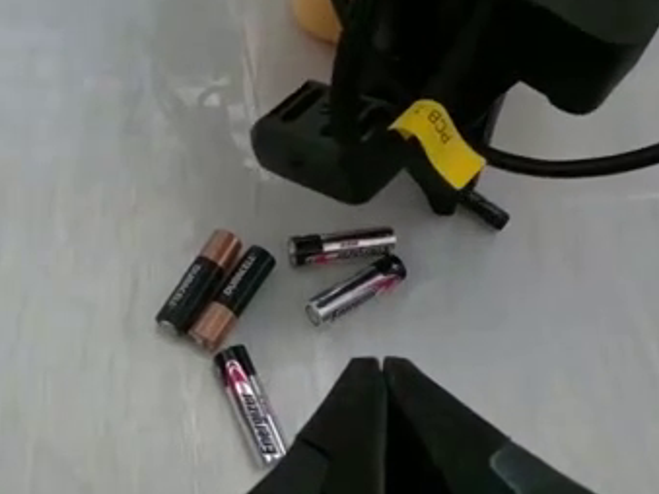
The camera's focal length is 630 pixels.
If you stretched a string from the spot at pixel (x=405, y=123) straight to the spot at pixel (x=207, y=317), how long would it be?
0.110 meters
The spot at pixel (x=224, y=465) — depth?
0.246 meters
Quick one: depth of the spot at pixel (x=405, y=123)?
0.223 meters
